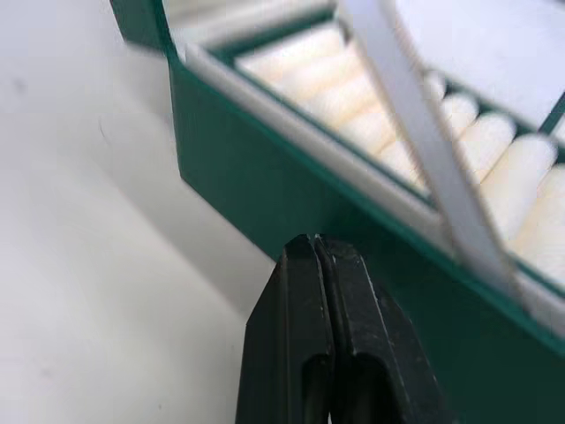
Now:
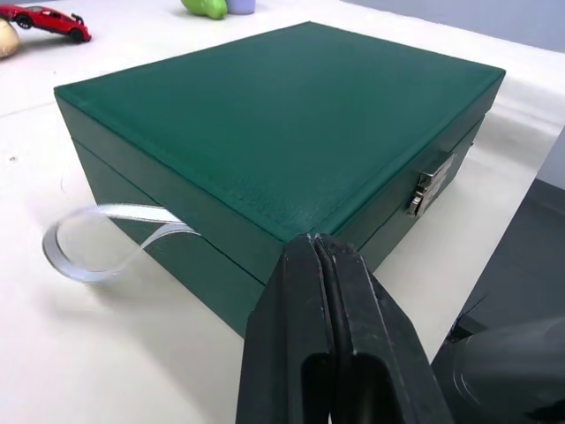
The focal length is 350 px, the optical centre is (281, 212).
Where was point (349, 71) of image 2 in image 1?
out of view
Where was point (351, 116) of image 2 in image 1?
out of view
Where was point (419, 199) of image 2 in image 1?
out of view
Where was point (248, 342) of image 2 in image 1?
on the gripper
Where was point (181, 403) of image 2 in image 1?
out of view
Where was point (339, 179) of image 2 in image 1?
out of view
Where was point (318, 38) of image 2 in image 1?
out of view
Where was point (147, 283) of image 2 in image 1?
hidden
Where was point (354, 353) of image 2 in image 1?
on the gripper
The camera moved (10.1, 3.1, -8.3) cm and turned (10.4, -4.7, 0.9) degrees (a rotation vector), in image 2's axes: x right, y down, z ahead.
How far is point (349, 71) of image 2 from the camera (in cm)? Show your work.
Same point in image 1: out of view, so can't triangulate
Depth by eye ≈ 21.4 cm
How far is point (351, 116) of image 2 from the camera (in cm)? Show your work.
Same point in image 1: out of view, so can't triangulate
Depth by eye ≈ 16.9 cm
